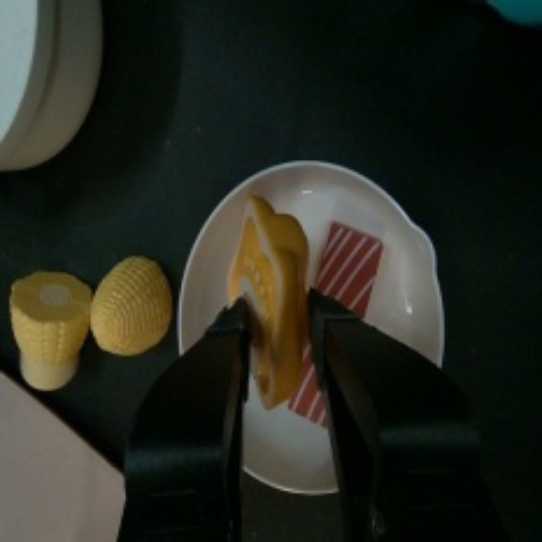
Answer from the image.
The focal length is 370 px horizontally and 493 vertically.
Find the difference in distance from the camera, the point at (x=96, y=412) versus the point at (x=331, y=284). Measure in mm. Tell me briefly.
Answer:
By about 43mm.
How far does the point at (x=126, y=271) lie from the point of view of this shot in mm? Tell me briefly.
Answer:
Looks like 184mm.
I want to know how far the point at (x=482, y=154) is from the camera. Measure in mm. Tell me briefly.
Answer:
Close to 164mm.
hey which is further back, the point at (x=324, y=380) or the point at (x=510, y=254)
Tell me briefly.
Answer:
The point at (x=510, y=254) is further away.
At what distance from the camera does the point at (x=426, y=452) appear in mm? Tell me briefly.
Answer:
Maybe 72mm.
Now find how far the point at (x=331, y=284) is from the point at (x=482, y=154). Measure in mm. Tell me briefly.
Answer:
My estimate is 80mm.
